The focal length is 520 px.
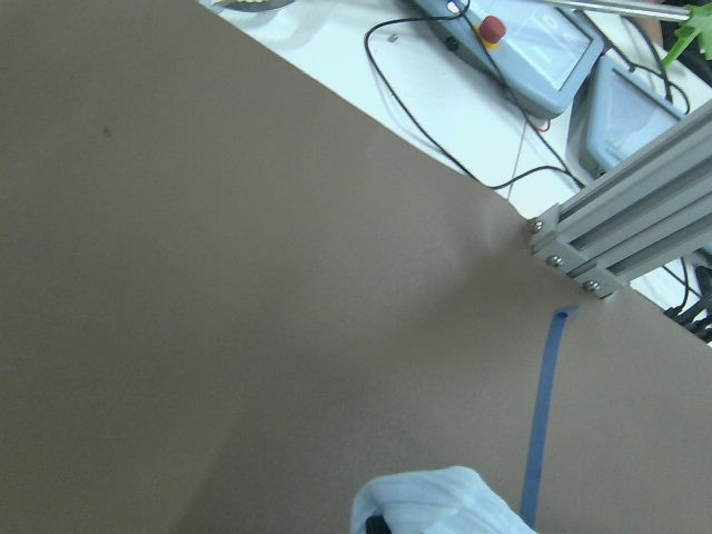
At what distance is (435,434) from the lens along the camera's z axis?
248mm

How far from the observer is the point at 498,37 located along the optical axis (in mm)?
524

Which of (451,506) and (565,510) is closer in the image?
(451,506)

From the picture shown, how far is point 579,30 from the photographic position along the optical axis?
623mm

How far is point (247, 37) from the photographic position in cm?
30.7

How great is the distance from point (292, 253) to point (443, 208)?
0.104m

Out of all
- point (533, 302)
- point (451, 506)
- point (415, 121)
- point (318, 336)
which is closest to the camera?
point (451, 506)

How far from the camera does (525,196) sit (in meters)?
0.508

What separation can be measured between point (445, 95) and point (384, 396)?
376 millimetres

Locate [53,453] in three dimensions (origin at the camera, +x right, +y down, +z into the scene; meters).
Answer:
(-0.109, 0.066, 0.186)

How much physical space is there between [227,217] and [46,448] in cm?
12.3

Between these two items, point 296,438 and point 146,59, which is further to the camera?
point 146,59

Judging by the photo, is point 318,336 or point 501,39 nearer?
point 318,336

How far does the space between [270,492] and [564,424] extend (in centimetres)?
16.3

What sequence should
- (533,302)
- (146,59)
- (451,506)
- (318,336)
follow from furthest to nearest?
(533,302), (146,59), (318,336), (451,506)

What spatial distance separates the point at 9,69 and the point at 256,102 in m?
0.117

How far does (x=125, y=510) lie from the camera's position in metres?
0.187

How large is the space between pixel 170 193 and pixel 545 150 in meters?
0.434

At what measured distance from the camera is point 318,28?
491mm

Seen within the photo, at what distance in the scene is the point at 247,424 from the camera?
8.51 inches

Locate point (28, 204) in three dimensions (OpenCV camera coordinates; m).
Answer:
(-0.139, -0.028, 0.218)

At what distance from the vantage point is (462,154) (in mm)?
500

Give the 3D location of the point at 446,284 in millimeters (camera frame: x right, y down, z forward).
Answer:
(50, 8, 289)
